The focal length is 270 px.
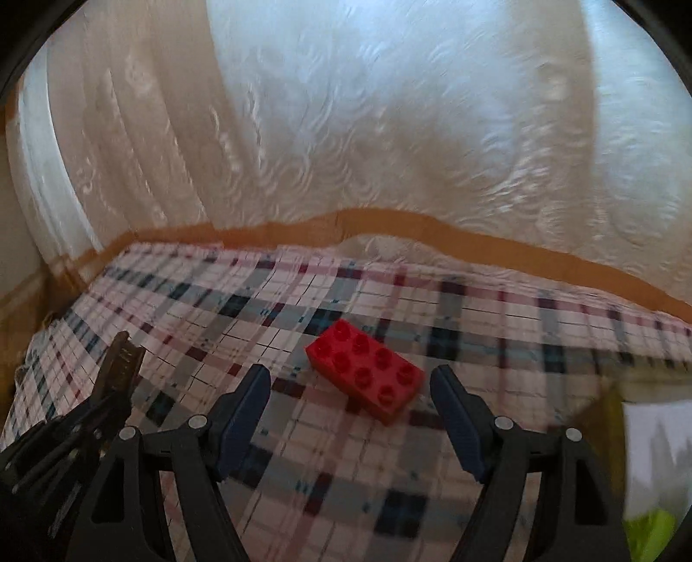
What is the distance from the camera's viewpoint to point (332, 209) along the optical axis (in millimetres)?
231

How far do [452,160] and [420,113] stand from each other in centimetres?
4.2

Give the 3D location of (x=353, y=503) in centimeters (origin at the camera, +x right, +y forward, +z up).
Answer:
(0.2, 10.0, -10.0)

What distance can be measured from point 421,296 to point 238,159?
0.194 metres

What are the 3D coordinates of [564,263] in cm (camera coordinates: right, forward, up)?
(18.6, 17.2, 3.0)

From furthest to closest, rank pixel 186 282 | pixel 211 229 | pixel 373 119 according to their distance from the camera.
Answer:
1. pixel 211 229
2. pixel 186 282
3. pixel 373 119

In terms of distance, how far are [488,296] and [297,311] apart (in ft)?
0.488

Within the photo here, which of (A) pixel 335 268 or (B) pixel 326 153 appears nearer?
(B) pixel 326 153

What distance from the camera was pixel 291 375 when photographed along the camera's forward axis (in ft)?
0.519

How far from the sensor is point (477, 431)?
2.65 inches

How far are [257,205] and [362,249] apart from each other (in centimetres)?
10.8

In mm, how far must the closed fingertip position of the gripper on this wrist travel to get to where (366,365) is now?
11

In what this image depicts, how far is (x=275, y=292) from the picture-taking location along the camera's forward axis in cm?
21.7

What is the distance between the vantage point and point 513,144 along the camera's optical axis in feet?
0.418

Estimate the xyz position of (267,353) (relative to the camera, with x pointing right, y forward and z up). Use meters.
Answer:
(-0.055, 0.172, -0.038)

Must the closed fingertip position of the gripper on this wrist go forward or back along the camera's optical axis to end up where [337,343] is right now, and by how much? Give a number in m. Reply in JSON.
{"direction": "forward", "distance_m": 0.020}

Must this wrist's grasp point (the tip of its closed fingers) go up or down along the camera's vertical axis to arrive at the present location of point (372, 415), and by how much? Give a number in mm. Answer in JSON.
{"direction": "down", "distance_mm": 27}

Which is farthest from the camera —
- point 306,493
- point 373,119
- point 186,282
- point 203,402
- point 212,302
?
point 186,282

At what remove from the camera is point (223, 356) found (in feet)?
0.566

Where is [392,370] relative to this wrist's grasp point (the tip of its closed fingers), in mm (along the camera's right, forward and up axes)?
(21, 5, -1)

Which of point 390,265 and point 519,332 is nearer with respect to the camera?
point 519,332

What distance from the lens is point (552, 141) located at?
0.361 feet

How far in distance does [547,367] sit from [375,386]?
0.120 metres

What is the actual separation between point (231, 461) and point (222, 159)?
0.238m

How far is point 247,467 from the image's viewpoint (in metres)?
0.116

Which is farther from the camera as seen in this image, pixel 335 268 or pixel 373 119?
pixel 335 268

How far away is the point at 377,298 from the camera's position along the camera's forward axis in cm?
20.0
